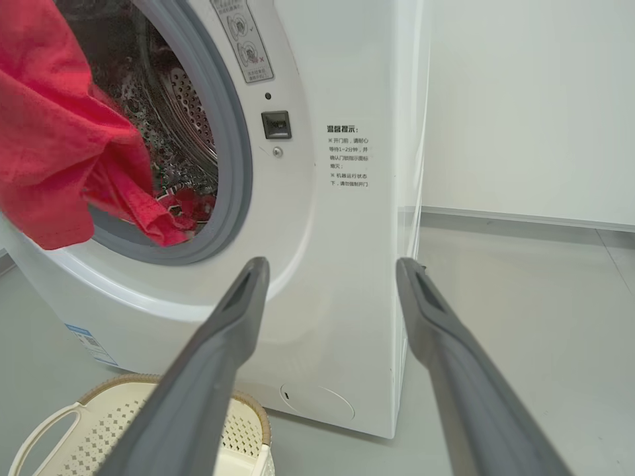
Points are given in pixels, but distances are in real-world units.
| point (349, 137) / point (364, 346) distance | 21.6 centimetres |
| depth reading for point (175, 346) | 45.7 centimetres |
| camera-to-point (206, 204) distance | 42.2 centimetres |
